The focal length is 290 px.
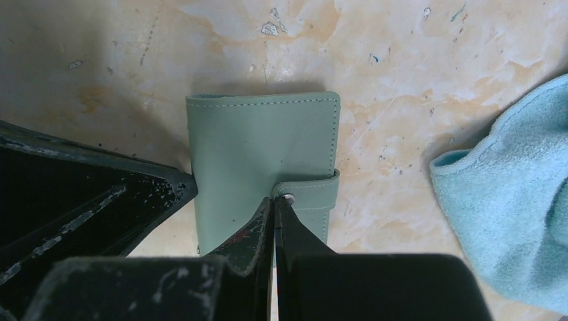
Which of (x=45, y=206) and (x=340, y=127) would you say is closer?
(x=45, y=206)

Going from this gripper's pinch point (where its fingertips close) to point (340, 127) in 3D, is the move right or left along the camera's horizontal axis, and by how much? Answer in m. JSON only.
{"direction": "right", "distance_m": 0.036}

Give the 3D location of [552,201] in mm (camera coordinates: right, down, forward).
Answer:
(205, 30, 219)

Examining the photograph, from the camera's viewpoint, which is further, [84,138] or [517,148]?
[517,148]

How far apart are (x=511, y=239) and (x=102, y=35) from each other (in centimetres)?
31.0

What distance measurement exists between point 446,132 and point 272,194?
4.84 inches

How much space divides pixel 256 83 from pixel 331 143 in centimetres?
4.8

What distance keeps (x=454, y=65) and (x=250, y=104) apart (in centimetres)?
12.5

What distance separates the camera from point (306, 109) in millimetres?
137

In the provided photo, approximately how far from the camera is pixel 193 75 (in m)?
0.136

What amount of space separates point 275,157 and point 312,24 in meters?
0.067

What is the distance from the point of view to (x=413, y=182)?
199mm

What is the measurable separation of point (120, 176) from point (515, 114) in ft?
0.767

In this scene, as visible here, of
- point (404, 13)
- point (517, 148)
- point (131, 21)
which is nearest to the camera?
point (131, 21)

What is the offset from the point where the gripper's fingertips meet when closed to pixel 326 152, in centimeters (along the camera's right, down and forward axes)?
(2.6, -2.6, 0.2)

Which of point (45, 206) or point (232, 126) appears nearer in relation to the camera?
point (45, 206)

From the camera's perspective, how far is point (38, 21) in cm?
11.3

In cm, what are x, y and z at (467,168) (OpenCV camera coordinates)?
(11.1, 0.4, 17.5)

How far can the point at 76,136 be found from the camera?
0.440 ft

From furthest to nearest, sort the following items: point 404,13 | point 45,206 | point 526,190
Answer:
point 526,190 > point 404,13 > point 45,206

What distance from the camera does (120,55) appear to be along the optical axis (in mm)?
125

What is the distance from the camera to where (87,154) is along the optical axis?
0.103 m

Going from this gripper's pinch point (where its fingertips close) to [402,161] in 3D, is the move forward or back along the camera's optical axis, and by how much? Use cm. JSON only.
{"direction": "forward", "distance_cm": 4.0}

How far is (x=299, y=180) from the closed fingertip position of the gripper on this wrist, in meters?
0.017

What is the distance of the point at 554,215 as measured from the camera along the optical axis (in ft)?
0.741

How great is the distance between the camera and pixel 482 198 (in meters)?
0.196

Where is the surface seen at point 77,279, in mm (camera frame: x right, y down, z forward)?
(-23, 13, 32)
